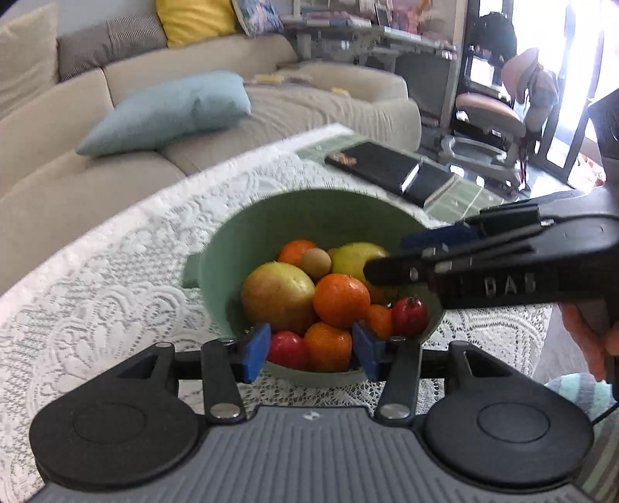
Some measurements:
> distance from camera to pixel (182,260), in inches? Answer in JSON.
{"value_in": 12.9}
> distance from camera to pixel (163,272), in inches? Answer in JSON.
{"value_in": 12.4}
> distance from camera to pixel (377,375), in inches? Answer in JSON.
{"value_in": 3.8}
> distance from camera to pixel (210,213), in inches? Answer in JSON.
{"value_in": 15.7}
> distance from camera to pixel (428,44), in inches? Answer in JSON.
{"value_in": 48.9}
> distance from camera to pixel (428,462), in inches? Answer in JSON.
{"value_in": 1.7}
